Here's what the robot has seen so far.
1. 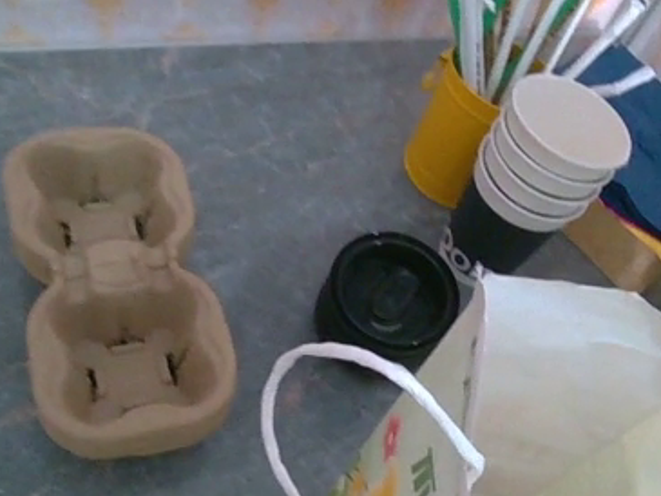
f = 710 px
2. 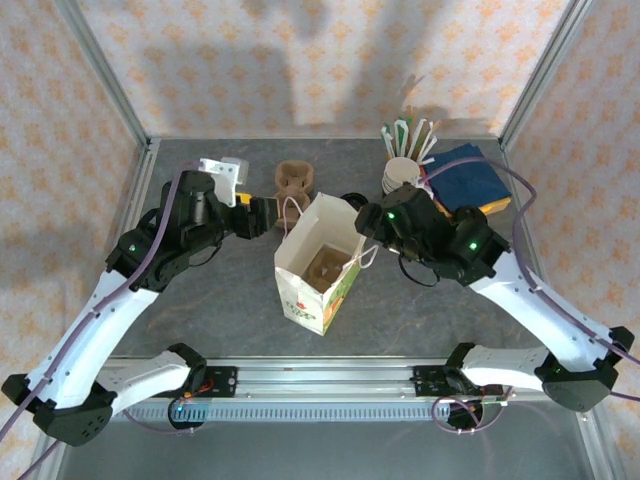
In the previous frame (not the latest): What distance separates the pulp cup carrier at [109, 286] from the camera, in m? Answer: 0.416
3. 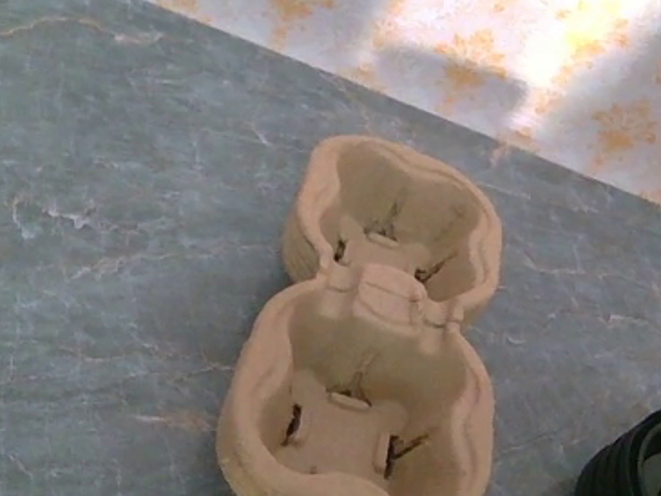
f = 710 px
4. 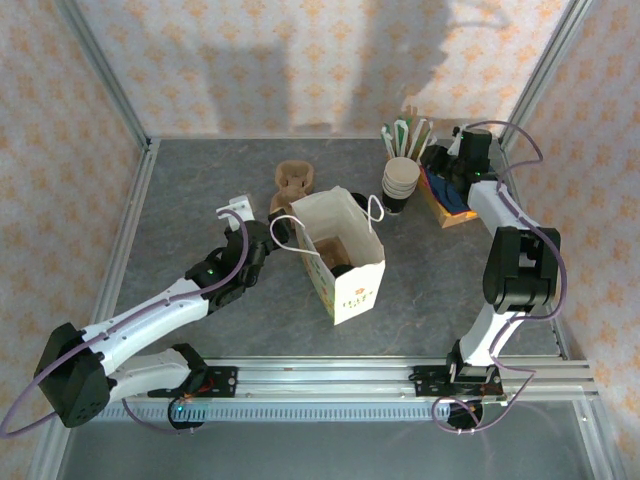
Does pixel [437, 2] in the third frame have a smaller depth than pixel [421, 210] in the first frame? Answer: Yes.
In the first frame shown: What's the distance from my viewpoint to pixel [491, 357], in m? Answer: 0.279
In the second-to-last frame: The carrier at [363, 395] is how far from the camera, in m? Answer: 0.323
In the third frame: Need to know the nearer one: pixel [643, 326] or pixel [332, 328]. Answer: pixel [332, 328]
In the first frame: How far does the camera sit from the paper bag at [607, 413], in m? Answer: 0.299
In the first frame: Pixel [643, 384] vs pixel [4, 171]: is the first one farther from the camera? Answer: No.
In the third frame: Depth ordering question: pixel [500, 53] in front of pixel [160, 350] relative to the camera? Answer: No.
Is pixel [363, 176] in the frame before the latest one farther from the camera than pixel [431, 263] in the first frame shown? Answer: No.
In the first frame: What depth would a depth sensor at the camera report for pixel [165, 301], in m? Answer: 0.432
